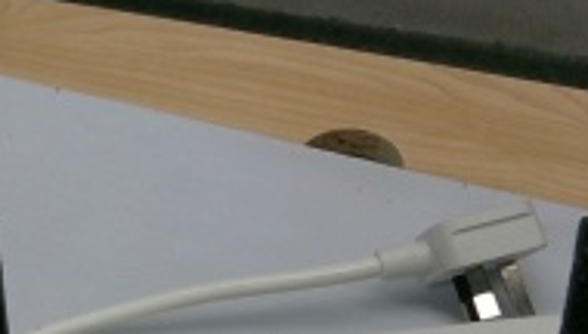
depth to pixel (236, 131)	0.31 m
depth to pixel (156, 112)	0.32 m
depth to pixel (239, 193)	0.28 m
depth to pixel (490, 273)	0.23 m
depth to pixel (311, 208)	0.27 m
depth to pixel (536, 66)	1.33 m
